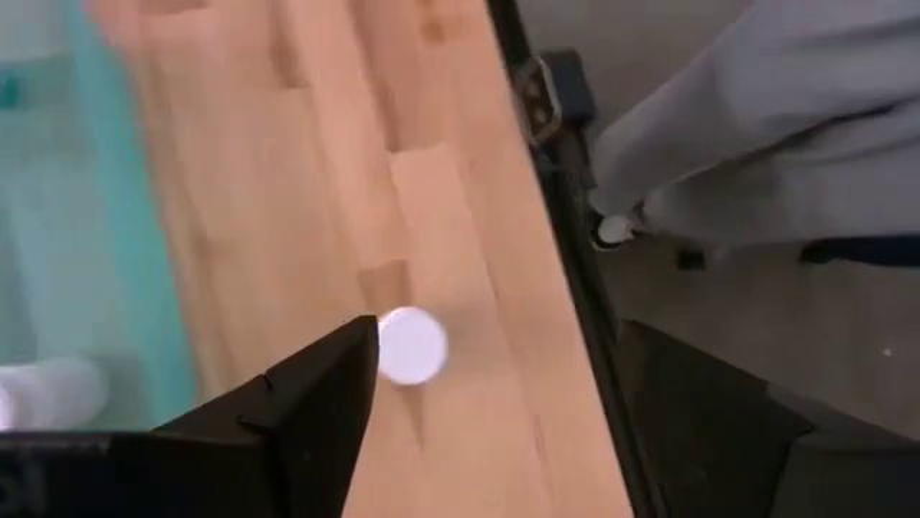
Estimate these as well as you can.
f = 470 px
Determine if the end effector, advanced 50 millimeters along its pointing direction, would still be short of the bottle at (52, 389). (yes/no)
Yes.
how far away is the round cap at (420, 366) from the camera in this shot
Roughly 258 millimeters.
Tell me the sideways offset of the bottle at (52, 389) relative to the end effector.
Left 206 millimeters.
